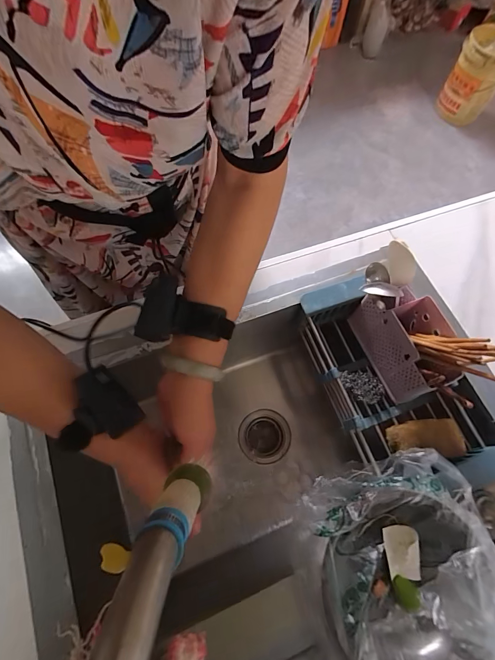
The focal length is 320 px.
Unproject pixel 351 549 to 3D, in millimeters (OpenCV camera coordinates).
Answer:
(131, 277, 395)

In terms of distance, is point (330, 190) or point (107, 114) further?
point (330, 190)

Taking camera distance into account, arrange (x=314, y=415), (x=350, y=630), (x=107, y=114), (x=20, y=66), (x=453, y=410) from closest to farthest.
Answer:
(x=20, y=66), (x=107, y=114), (x=350, y=630), (x=453, y=410), (x=314, y=415)

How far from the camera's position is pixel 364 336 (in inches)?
23.21

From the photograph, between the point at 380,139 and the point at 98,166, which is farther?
the point at 380,139

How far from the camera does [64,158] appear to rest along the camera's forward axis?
0.766 ft

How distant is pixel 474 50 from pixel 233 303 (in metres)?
2.38

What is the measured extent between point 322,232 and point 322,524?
1574 millimetres

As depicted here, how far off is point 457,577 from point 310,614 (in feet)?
0.58

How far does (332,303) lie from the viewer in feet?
1.82

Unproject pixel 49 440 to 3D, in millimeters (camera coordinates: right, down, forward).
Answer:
(-283, 159, 458)

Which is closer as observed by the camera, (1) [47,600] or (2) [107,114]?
(2) [107,114]

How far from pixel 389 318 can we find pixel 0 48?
0.51m

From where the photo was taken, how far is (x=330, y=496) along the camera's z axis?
43.9 cm

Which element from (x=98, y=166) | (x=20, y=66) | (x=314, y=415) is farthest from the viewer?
(x=314, y=415)

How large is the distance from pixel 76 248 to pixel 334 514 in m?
0.53

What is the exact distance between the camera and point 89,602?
0.40 meters

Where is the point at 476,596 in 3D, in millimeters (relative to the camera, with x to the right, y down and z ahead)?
(258, 300, 349)

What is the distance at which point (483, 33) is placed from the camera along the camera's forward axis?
1.77 metres

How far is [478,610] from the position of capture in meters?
0.34

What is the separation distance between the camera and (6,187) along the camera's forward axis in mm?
264

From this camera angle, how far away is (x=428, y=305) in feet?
1.71

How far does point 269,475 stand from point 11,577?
16.90 inches
